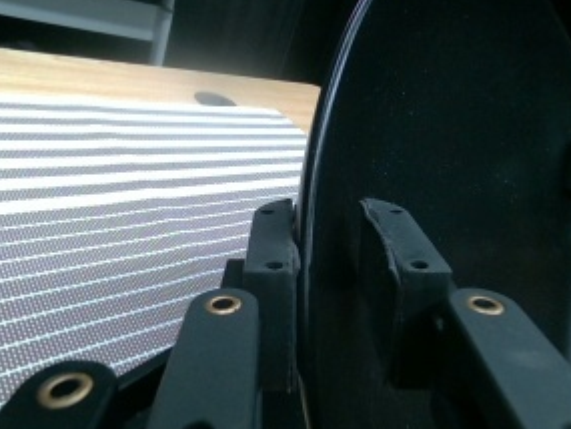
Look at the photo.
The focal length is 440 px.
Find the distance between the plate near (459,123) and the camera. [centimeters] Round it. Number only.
17
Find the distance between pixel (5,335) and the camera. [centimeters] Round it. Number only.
19
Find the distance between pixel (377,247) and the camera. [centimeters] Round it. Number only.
9
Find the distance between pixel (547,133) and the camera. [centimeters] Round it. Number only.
19
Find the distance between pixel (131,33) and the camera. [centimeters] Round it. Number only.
178
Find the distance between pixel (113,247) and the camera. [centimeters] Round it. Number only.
25
